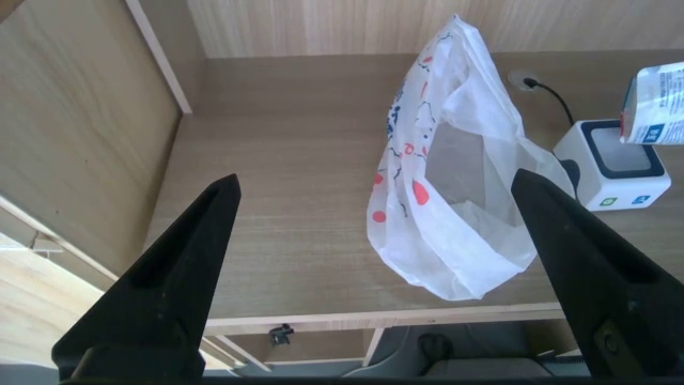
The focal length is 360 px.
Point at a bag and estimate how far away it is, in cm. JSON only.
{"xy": [447, 231], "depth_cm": 34.2}
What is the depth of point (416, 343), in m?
0.993
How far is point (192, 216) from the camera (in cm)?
9.8
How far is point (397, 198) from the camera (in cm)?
39.0
